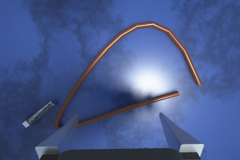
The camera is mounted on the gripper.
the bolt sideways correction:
0.107 m left
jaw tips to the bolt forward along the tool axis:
0.020 m
